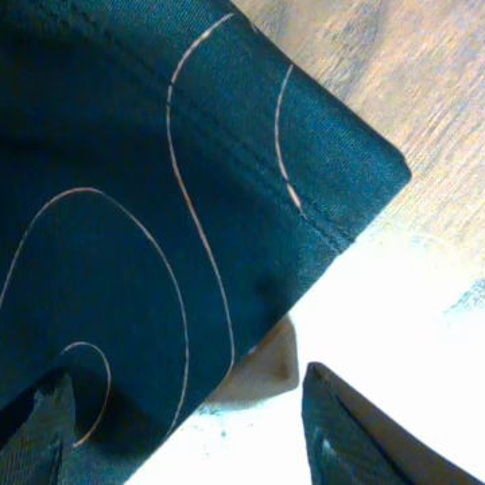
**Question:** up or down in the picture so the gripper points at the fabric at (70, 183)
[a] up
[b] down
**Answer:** [a]

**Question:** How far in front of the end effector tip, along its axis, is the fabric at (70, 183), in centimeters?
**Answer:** 1.3 cm

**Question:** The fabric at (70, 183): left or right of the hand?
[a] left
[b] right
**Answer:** [a]

